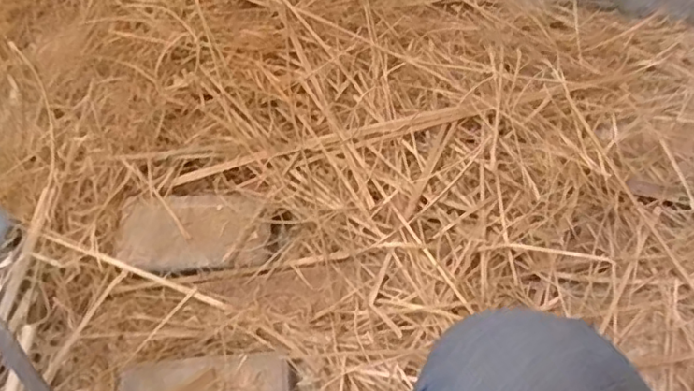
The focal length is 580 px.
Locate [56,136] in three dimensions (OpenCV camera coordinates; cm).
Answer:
(-43.1, -8.8, 85.5)

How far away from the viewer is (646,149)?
859mm

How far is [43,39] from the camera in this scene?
990mm

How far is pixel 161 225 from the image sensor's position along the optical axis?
2.609 feet

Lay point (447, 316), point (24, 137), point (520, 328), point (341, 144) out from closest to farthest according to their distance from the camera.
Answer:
1. point (520, 328)
2. point (447, 316)
3. point (341, 144)
4. point (24, 137)

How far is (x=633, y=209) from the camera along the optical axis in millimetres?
803

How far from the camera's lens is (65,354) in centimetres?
73.1

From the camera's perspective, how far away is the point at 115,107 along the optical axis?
0.84m

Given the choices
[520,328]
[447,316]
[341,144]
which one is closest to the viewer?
[520,328]

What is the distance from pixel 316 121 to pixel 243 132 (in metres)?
0.11

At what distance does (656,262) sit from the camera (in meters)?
0.79

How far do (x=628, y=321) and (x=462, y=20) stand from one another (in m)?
0.51

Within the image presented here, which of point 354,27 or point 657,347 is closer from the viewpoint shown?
point 657,347

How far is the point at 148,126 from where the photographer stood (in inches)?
32.53

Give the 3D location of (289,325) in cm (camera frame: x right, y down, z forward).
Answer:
(-7.5, 16.9, 74.8)

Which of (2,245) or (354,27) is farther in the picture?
(354,27)

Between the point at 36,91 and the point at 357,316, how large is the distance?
0.63 m

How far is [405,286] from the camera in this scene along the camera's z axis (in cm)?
74.1

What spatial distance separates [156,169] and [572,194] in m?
0.58

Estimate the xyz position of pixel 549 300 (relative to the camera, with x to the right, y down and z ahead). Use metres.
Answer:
(0.262, 0.136, 0.745)

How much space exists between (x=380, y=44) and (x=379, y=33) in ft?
0.14

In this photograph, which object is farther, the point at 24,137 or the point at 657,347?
the point at 24,137

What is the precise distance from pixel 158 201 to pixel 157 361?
21.5 centimetres
